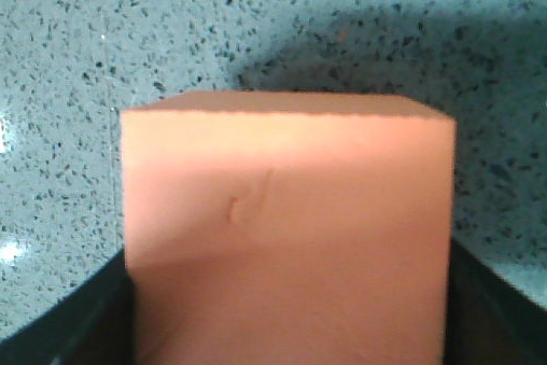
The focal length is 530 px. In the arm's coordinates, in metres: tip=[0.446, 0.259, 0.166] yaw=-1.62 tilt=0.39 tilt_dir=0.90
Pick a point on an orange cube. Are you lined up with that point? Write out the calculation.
Orange cube: at (286, 244)
Spot straight below the gripper: (298, 270)
Offset right in the picture ≈ 0.004 m
Offset up in the picture ≈ 0.013 m
Picture right, in the arm's axes = (cos(yaw), sin(yaw)) = (cos(-1.62), sin(-1.62)) = (-0.049, -0.999)
Picture up, in the arm's axes = (-sin(yaw), cos(yaw)) = (0.999, -0.049)
Move = offset right × picture right + offset up × picture up = 0.004 × (-0.049, -0.999) + 0.013 × (0.999, -0.049) = (0.013, -0.005) m
New position = tip + move = (0.446, 0.259) + (0.013, -0.005) = (0.459, 0.254) m
Distance to move = √(0.013² + (-0.005)²) = 0.014 m
Lined up (within 0.02 m)? 0.014 < 0.02, so yes
